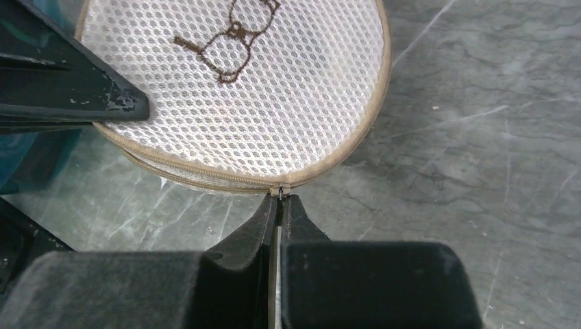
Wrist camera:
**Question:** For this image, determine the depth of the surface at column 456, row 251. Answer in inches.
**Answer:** Close to 8.0 in.

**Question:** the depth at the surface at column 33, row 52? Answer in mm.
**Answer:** Close to 125 mm.

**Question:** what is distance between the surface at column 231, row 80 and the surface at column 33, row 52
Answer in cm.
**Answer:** About 8.3 cm, straight-line.

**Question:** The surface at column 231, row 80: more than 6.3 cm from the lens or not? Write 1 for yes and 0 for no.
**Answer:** 1

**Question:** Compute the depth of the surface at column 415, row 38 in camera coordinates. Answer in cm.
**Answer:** Roughly 23.7 cm from the viewpoint.

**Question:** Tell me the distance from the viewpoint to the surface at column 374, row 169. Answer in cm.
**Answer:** Around 23.1 cm.

